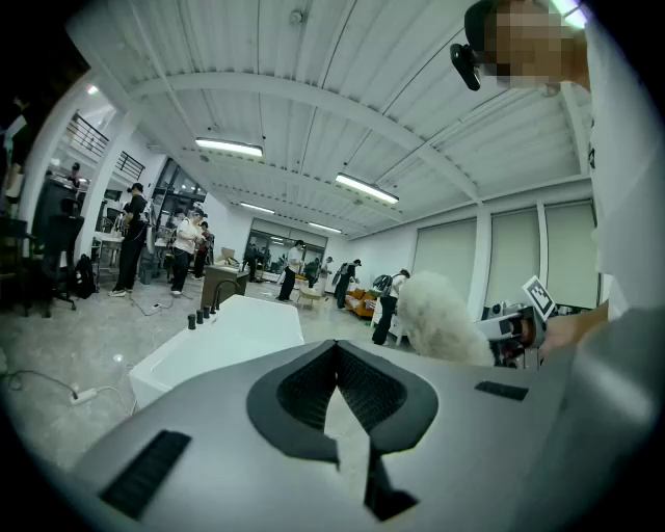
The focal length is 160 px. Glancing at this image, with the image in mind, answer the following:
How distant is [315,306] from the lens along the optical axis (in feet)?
14.081

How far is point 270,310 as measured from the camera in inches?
58.77

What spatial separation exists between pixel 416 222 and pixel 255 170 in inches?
154.41

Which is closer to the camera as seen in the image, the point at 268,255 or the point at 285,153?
the point at 285,153

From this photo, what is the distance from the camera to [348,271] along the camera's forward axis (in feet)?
14.253

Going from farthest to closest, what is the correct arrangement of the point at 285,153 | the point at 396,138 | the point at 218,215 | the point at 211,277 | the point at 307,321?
the point at 218,215
the point at 307,321
the point at 285,153
the point at 211,277
the point at 396,138

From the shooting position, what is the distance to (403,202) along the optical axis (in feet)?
10.452

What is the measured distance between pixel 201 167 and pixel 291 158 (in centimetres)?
270.0

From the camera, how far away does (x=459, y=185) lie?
178.7 centimetres

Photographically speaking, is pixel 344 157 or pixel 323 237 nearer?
pixel 344 157

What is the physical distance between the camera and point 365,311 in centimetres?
384.1

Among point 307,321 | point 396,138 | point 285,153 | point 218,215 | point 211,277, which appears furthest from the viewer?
point 218,215

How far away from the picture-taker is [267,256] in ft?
16.392

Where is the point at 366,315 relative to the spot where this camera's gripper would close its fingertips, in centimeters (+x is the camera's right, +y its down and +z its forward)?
(80.8, 123.1, 374.2)

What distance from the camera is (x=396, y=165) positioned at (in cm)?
192.1

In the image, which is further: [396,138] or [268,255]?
[268,255]

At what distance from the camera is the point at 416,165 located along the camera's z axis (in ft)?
6.472

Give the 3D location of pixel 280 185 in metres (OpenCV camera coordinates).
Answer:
(-1.372, -2.021, 3.613)

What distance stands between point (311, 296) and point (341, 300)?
3.966 feet

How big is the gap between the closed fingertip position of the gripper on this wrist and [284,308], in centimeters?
171.4

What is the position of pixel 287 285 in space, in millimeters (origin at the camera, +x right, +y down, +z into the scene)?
(-1147, 494, 3731)

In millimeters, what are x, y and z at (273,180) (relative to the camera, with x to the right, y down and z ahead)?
(-1455, -2048, 3380)

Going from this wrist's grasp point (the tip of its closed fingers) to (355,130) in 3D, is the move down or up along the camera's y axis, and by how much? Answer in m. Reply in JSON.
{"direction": "up", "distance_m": 1.784}

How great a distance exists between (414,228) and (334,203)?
86.44 inches

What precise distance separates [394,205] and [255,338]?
370.6cm

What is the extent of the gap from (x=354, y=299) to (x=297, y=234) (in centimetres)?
279.3

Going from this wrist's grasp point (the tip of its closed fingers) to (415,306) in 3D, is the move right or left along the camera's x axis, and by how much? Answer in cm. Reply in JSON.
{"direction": "right", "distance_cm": 9.8}
